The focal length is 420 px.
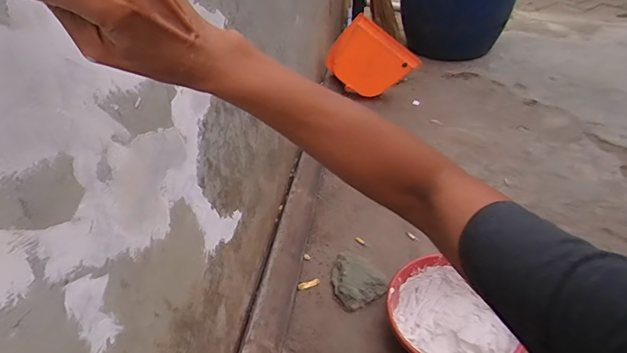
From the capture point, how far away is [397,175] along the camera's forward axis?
0.354m

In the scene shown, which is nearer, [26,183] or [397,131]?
[26,183]

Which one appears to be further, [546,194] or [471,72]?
[471,72]

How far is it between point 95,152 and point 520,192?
3.886 feet

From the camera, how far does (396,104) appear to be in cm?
162.4

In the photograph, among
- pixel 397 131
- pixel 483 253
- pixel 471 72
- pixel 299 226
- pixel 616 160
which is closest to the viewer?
pixel 483 253

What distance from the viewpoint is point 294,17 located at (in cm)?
110.1

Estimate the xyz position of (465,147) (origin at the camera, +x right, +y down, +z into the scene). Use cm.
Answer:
(51.1, -9.7, 140.5)

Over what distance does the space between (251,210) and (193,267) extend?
0.829 feet

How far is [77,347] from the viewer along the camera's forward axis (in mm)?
365

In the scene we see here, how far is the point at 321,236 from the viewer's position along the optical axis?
1102 millimetres

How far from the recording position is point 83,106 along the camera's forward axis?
0.349 metres

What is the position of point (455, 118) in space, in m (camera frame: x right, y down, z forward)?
(0.526, -0.216, 1.543)

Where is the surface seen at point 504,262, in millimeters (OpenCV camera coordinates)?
(132, 60, 289)

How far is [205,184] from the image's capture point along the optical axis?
23.81 inches

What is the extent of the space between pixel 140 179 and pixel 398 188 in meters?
0.267

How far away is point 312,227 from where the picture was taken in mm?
1098

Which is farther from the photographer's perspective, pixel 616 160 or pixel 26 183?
pixel 616 160

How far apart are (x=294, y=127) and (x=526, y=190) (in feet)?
3.665

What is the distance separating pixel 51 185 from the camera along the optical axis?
32.2 centimetres

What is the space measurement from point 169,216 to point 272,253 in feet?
1.589

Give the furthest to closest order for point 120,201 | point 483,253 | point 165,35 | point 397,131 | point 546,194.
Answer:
point 546,194 → point 120,201 → point 397,131 → point 483,253 → point 165,35

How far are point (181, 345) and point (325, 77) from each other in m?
1.217
